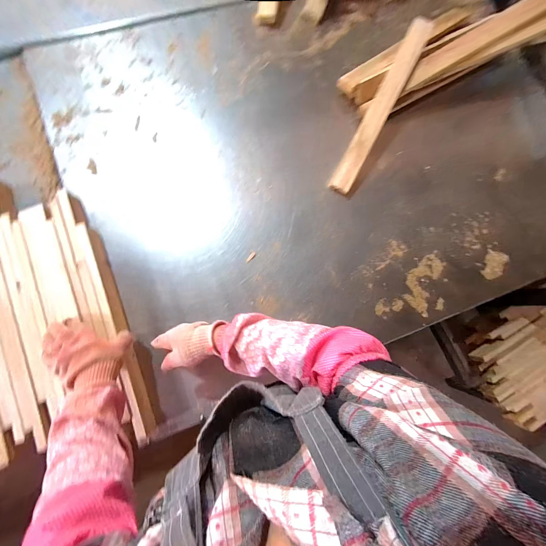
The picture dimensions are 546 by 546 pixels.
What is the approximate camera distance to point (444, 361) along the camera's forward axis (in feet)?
3.971

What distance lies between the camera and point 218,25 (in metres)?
0.665

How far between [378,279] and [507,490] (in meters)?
0.520

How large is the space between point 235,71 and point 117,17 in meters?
0.353

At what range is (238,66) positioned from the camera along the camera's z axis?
2.213ft

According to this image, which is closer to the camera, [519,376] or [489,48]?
[489,48]

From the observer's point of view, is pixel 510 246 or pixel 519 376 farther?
pixel 510 246

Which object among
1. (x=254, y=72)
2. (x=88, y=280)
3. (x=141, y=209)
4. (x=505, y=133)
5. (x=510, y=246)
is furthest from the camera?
(x=510, y=246)

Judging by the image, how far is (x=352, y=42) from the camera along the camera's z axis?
2.388 feet

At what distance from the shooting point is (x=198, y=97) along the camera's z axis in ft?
2.139

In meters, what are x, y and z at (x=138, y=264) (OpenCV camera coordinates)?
(-0.315, -0.020, 0.579)

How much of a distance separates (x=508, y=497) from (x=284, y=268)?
509 mm

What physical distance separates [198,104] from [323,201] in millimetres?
418

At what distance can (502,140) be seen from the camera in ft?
2.657

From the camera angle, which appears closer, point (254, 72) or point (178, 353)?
point (178, 353)

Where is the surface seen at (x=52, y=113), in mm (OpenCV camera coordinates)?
(-545, -393, 609)

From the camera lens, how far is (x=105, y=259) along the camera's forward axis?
56.3 centimetres

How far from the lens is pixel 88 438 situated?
339 mm

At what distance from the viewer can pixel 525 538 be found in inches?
4.72

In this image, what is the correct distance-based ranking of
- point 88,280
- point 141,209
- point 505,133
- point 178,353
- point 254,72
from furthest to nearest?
point 505,133 > point 254,72 > point 141,209 > point 88,280 > point 178,353

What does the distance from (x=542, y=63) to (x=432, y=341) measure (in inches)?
43.24

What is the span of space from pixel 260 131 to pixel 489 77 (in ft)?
3.078

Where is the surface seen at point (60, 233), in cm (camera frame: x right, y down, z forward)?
(-45.0, -8.5, 52.3)
